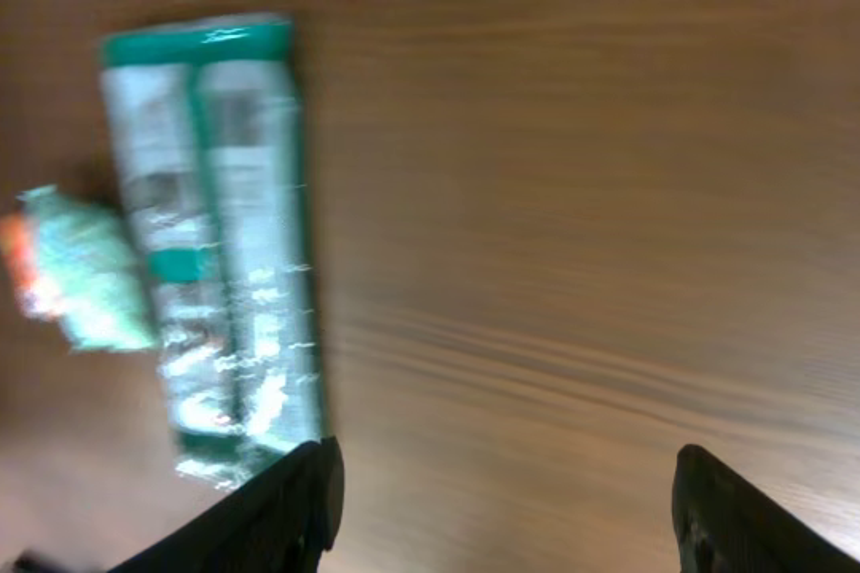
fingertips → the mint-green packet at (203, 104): 11.7 in
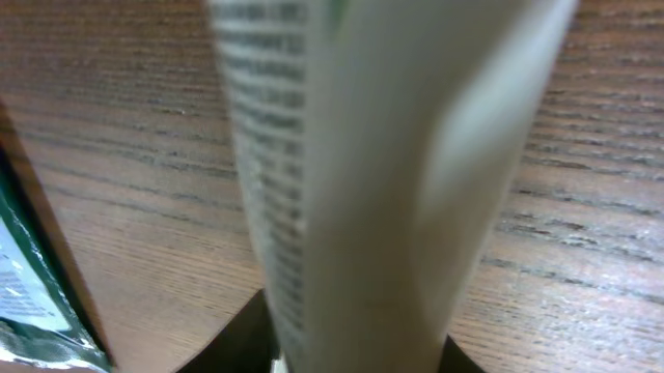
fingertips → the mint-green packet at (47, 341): 6.8 in
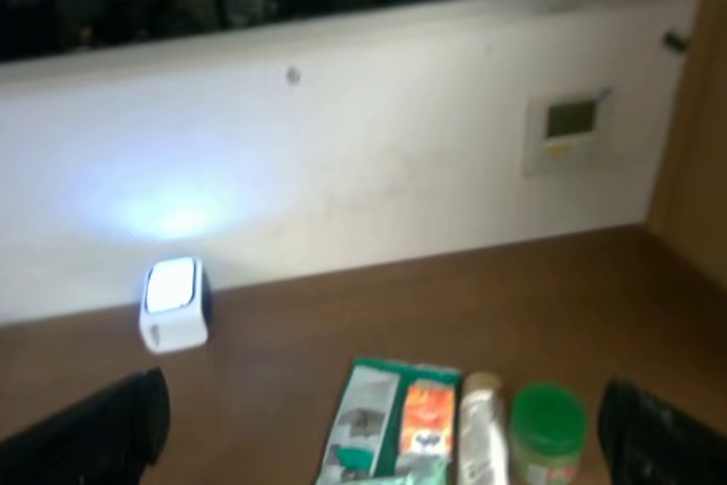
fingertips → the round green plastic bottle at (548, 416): 14.4 in
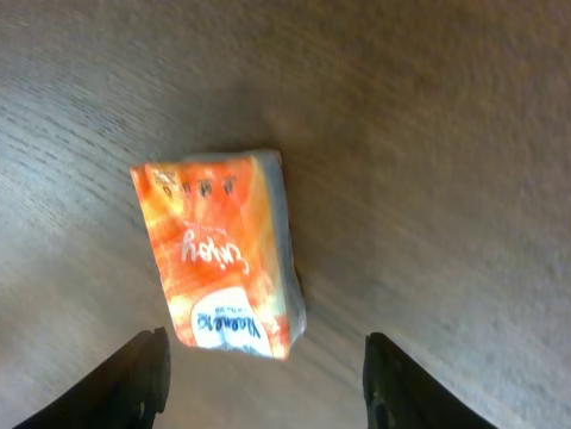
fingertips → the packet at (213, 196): 2.1 in
